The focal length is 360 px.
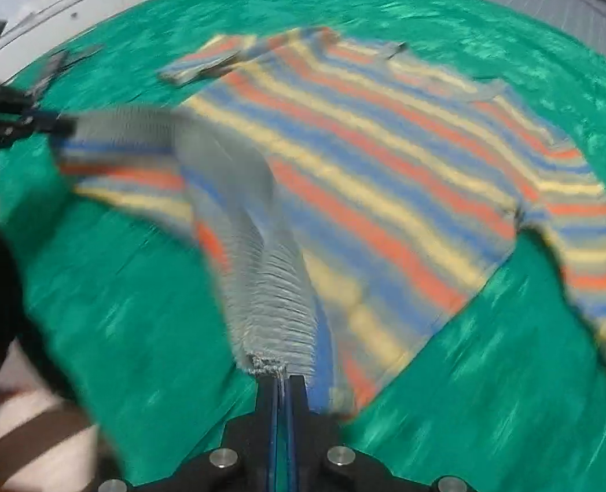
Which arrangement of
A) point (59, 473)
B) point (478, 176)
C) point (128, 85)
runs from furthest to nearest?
point (128, 85), point (478, 176), point (59, 473)

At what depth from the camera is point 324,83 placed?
39.4cm

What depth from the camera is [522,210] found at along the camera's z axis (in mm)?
264

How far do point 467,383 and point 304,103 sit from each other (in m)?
0.310

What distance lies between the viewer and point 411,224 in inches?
10.28

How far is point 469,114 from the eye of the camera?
34.7 cm

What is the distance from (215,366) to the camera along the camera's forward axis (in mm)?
208

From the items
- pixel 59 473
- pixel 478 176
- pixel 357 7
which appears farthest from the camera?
pixel 357 7

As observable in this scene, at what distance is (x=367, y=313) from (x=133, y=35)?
30.19 inches

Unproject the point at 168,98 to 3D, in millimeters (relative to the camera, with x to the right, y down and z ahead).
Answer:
(-166, -193, 406)

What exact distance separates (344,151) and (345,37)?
1.024 ft

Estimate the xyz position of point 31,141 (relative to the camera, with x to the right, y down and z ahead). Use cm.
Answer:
(-40.5, -17.7, 41.2)

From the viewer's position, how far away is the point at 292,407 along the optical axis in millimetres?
95

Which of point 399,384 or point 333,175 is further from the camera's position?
point 333,175

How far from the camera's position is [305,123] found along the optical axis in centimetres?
34.0

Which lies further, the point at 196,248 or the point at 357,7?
the point at 357,7

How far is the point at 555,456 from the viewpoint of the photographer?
15.7cm

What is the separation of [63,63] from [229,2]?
1.305 feet

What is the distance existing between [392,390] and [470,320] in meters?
0.074

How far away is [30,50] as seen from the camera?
4.338ft

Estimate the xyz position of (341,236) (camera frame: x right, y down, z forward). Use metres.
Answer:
(0.028, -0.007, 0.257)

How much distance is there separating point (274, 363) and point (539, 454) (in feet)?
0.599

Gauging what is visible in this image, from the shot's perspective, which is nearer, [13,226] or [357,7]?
[13,226]
